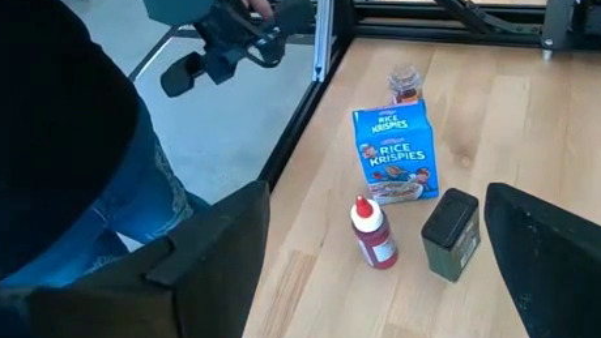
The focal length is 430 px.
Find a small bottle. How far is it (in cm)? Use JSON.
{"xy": [371, 225], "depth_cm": 38.4}
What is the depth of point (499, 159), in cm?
49.7
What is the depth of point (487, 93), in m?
0.565
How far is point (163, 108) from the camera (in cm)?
208.8
